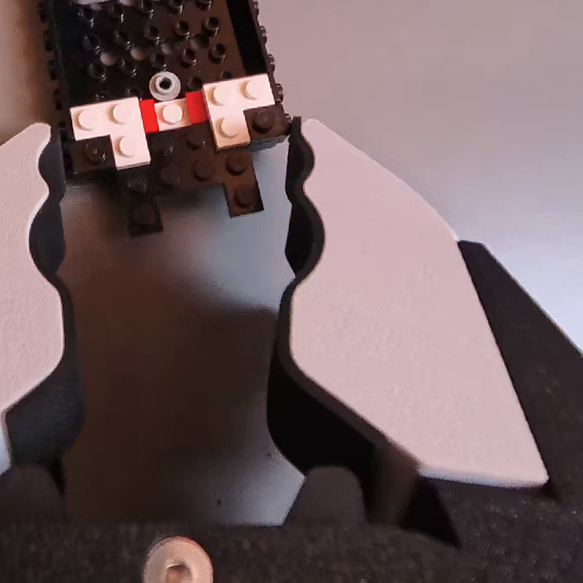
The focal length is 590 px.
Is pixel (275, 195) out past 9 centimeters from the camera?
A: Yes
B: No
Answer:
A
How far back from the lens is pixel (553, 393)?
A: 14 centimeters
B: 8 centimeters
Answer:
B
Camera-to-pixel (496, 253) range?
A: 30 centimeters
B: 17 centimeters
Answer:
B
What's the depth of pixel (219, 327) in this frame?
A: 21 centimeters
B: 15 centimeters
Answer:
B
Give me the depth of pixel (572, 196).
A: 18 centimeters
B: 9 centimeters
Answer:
A
